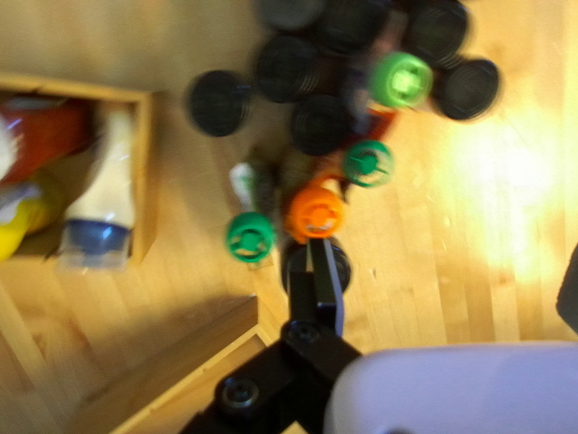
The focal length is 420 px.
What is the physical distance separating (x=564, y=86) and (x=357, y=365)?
0.44 m

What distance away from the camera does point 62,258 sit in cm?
31.4

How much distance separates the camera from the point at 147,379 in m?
0.44

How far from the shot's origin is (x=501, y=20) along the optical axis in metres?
0.39

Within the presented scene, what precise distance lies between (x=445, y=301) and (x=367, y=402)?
444 mm

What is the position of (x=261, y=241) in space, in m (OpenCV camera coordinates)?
(-0.018, 0.016, 0.267)

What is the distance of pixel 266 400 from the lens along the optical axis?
93mm

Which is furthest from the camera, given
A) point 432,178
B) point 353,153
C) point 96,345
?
point 96,345

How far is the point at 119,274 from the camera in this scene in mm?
439

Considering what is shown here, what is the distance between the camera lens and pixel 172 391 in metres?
0.40

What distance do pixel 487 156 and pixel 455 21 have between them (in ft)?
0.60

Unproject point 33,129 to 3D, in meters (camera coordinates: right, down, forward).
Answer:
(-0.172, -0.059, 0.280)

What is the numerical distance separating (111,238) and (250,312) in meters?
0.17

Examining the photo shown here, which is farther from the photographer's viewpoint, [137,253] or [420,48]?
[137,253]

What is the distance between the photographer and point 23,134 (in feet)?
0.88

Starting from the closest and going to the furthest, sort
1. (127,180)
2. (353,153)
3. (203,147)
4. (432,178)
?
(353,153), (127,180), (203,147), (432,178)

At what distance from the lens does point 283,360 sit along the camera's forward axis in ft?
0.34

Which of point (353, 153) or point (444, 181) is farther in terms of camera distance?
point (444, 181)

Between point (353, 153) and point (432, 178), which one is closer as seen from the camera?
point (353, 153)

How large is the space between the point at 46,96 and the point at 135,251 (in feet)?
0.46

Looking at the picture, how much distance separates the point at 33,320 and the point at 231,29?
0.37 meters

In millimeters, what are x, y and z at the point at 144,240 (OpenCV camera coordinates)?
(-130, 21, 374)

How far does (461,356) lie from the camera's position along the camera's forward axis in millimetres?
80
